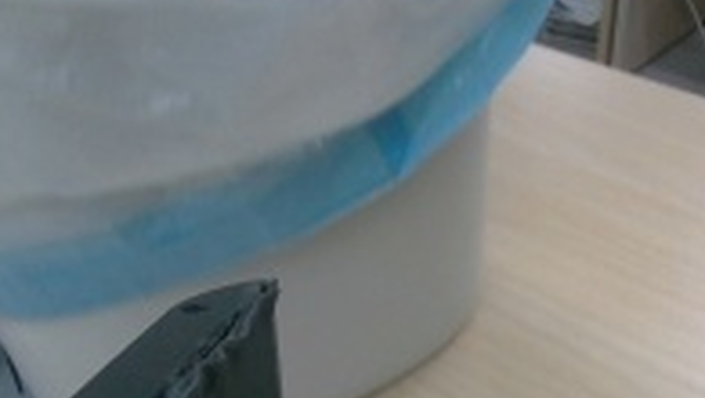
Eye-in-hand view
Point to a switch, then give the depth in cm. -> no switch visible
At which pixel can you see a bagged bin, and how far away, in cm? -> (153, 48), 18.0cm
